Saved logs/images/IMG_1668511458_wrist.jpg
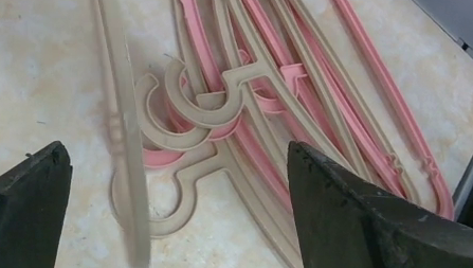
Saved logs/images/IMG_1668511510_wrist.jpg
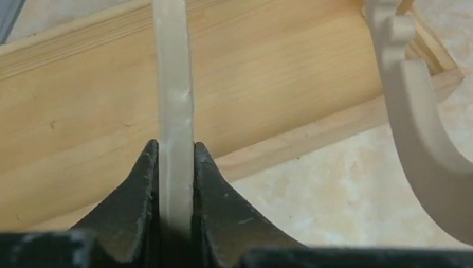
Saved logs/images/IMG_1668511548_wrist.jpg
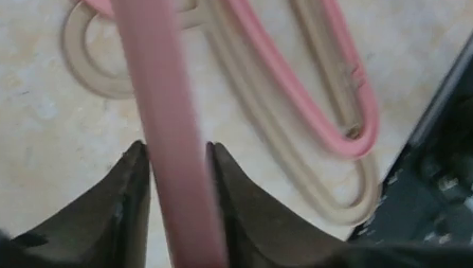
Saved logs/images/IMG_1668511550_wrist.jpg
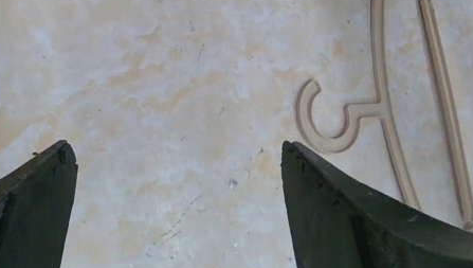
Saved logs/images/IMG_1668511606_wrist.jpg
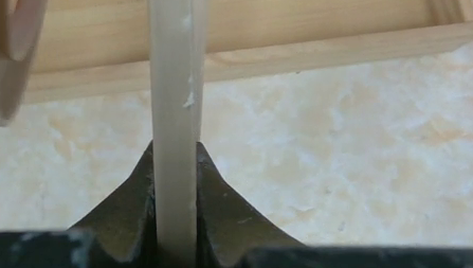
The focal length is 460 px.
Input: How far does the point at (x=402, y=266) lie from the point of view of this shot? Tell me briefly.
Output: Estimated at 3.6 centimeters.
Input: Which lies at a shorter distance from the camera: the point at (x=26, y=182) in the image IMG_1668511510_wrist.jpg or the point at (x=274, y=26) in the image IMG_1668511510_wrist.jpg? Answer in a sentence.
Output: The point at (x=26, y=182) in the image IMG_1668511510_wrist.jpg is in front.
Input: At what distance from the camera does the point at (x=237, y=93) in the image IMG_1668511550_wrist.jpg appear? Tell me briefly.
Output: About 42.9 centimeters.
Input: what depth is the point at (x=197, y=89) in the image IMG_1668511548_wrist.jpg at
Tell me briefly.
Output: Roughly 34.9 centimeters from the viewpoint.
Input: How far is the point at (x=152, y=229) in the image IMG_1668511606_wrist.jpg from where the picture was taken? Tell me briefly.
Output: Looks like 8.0 centimeters.
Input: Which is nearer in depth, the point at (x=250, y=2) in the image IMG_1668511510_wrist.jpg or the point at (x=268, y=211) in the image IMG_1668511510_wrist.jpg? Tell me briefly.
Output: Going with the point at (x=268, y=211) in the image IMG_1668511510_wrist.jpg.
